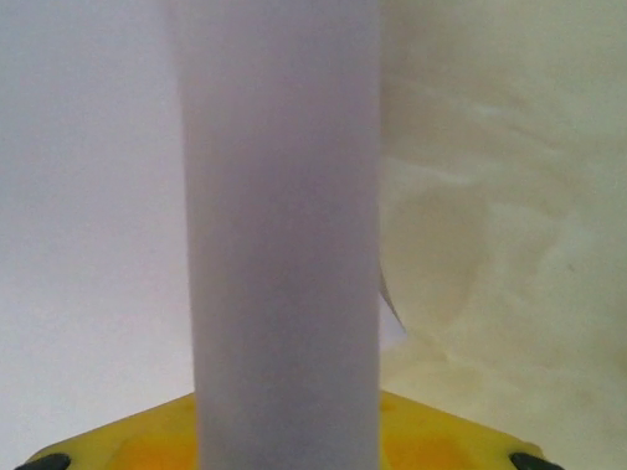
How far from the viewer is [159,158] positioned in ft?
0.33

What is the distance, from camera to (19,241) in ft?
0.38

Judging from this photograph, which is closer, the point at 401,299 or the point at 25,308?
the point at 401,299

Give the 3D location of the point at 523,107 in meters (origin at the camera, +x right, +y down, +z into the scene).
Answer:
(0.035, -0.021, 0.083)

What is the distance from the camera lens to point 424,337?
0.318ft

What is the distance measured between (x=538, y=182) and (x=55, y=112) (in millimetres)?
99

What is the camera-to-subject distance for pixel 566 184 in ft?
0.28

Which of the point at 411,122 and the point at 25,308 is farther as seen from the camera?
the point at 25,308

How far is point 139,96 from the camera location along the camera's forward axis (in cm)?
9.8

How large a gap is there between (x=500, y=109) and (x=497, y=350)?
4.4 centimetres

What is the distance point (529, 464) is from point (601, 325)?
0.119 feet

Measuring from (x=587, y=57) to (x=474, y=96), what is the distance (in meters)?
0.02

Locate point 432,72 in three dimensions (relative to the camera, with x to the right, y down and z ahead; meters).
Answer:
(0.020, -0.028, 0.084)

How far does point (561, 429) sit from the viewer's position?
95 mm

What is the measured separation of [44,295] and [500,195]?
0.349 feet

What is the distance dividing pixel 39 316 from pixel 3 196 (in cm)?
3.1

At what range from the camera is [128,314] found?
11.3 cm

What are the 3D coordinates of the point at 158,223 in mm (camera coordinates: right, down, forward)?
(-34, -2, 105)

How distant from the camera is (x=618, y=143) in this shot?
8.1 cm

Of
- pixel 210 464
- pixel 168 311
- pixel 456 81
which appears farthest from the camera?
pixel 168 311

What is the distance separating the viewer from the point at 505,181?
0.09 meters

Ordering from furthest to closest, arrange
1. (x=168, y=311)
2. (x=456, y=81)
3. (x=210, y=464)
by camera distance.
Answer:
(x=168, y=311) → (x=456, y=81) → (x=210, y=464)

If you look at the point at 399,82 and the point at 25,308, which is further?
the point at 25,308
